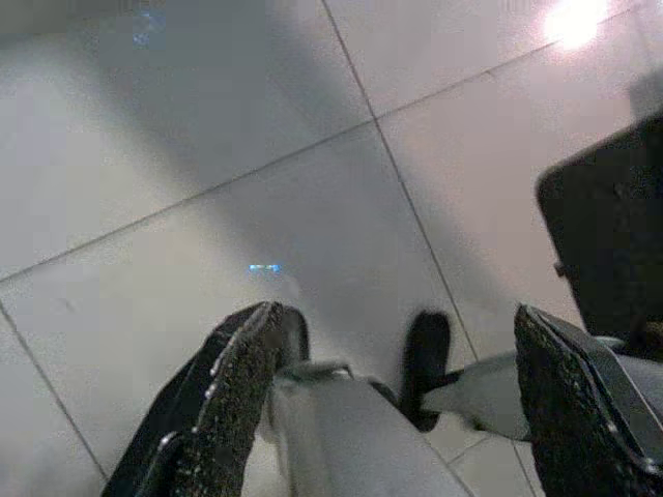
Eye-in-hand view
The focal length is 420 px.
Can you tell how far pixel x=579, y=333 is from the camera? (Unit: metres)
approximately 0.090 metres

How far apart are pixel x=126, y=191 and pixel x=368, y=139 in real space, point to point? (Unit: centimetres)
approximately 38.0 centimetres

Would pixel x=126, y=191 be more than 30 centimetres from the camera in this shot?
yes

